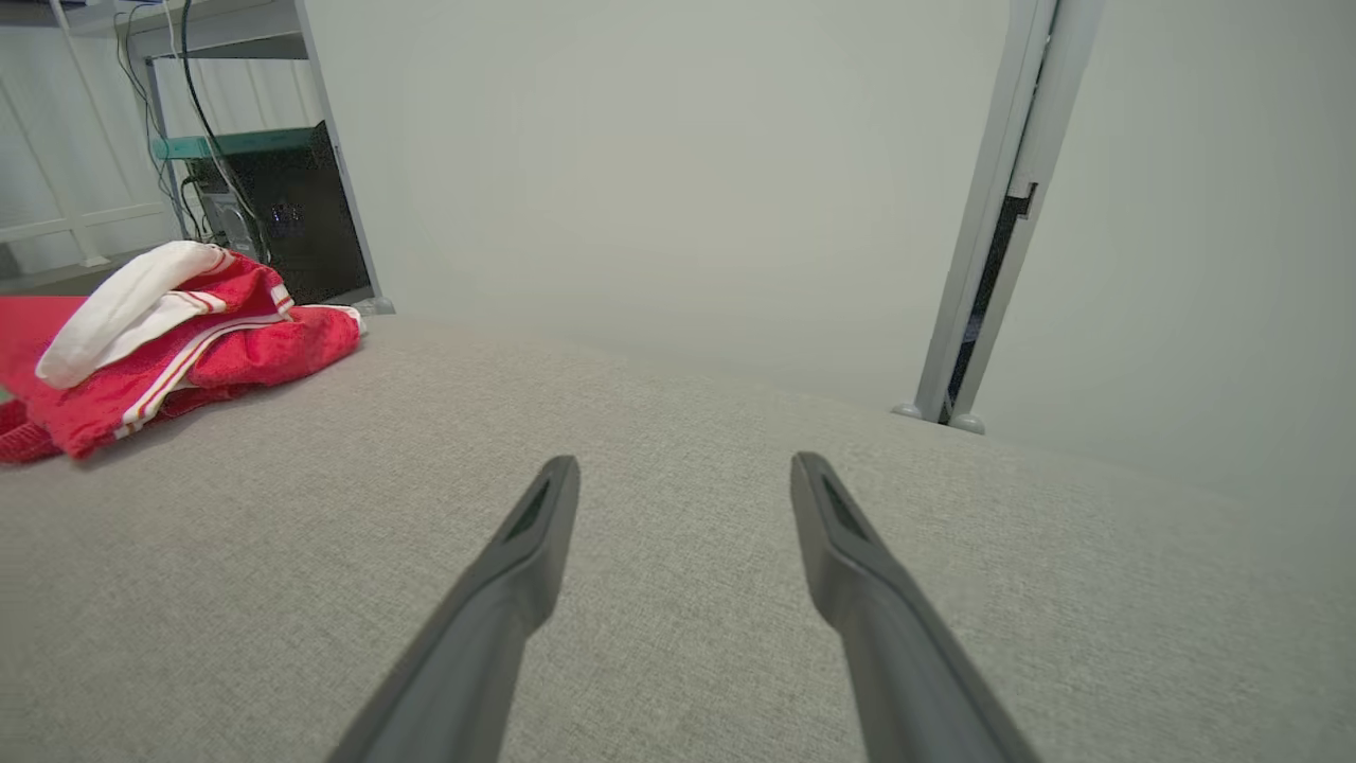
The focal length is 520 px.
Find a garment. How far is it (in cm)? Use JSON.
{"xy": [124, 356], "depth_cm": 34.3}
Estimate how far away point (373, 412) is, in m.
0.366
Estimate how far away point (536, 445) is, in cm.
32.5
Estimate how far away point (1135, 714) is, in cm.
18.1
